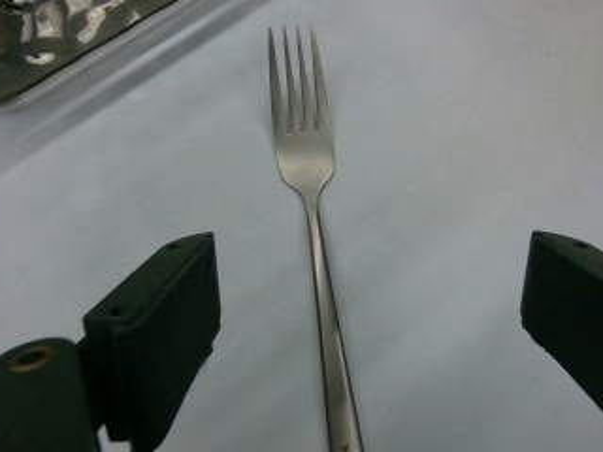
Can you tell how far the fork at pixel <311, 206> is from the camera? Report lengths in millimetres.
165 millimetres
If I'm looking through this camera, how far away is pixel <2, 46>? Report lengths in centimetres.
15.7 centimetres
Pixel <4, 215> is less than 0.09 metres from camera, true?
no
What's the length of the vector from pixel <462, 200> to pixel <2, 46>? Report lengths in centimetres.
18.2 centimetres
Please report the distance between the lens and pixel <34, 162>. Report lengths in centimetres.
17.4 centimetres
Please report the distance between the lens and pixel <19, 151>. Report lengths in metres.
0.176 metres
